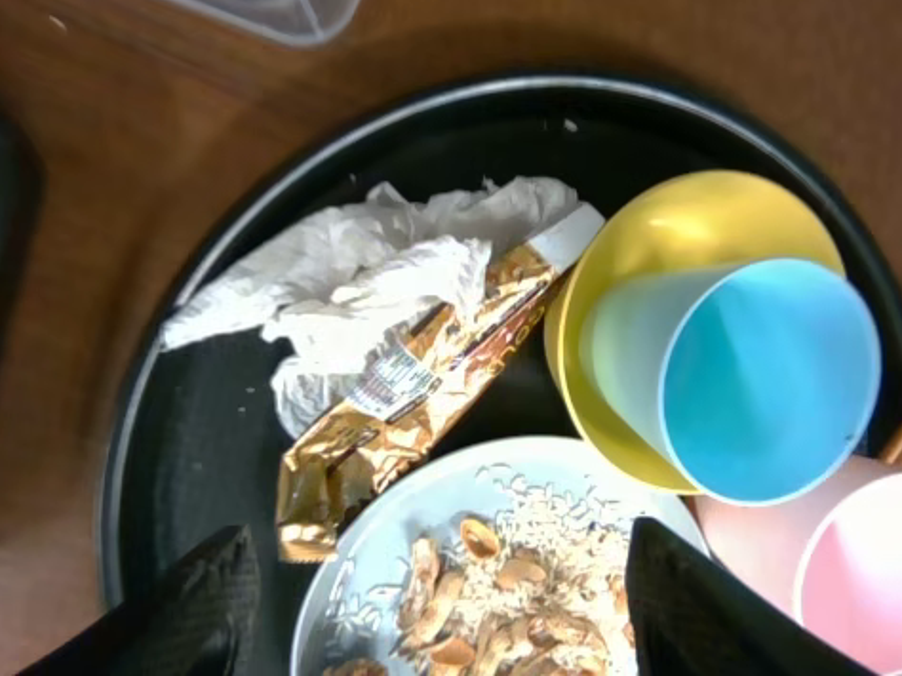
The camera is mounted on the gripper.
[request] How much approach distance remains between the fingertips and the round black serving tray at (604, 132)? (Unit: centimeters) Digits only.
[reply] 20.0
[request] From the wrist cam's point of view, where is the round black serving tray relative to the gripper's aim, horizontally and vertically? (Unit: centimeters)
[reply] right: 6.6, up: 3.5
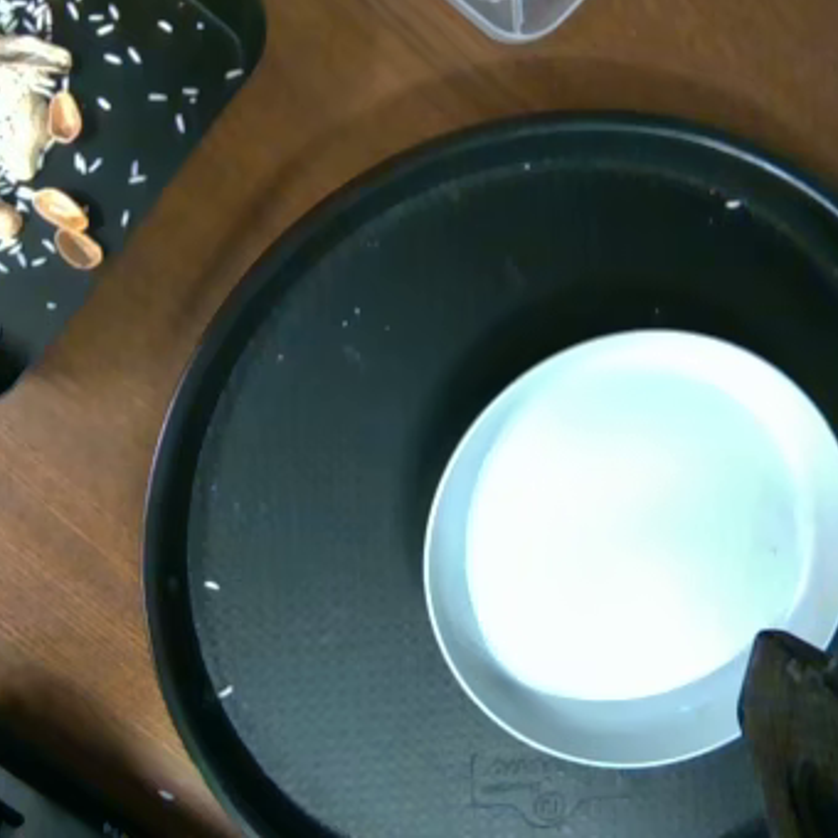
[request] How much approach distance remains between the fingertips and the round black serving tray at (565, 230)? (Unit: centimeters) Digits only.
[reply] 25.9
